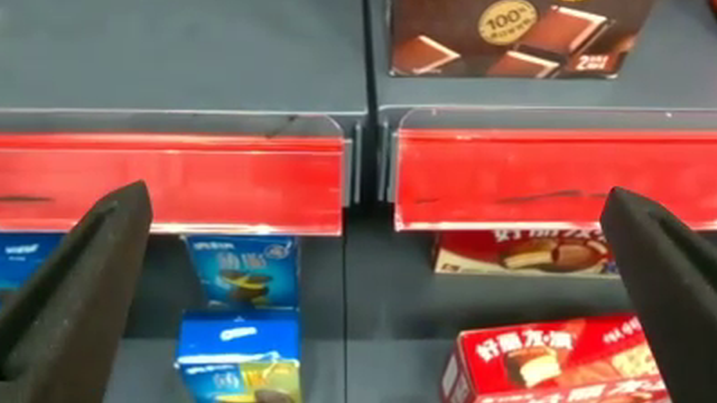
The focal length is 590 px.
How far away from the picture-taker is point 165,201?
229 mm

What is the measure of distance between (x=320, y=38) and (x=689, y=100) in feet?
0.479

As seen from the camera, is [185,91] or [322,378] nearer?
[185,91]

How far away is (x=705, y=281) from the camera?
3.81 inches

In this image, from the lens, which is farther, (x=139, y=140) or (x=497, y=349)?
(x=497, y=349)

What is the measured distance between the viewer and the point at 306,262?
0.660 meters

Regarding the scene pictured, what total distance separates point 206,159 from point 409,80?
0.273 feet

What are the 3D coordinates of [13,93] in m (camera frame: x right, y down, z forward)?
(-0.134, -0.042, 0.225)

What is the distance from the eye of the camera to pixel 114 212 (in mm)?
106

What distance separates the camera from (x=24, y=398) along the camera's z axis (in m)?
0.071

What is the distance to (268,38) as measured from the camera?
0.248 metres

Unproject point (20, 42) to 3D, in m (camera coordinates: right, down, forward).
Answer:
(-0.142, -0.067, 0.243)

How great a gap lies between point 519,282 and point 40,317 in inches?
24.23

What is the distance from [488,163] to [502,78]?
0.035 meters

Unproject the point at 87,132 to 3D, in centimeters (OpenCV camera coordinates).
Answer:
(-10.3, -2.6, 22.2)

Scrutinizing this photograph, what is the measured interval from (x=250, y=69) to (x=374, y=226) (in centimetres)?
46.4

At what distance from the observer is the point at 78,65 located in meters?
0.235

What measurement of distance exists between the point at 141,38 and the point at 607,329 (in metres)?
0.434

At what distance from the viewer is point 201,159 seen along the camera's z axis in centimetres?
22.0

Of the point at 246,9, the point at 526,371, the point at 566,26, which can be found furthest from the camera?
the point at 526,371

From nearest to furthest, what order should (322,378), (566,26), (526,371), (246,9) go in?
1. (566,26)
2. (246,9)
3. (526,371)
4. (322,378)

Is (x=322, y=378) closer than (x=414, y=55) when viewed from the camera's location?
No

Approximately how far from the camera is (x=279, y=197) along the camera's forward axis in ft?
0.753
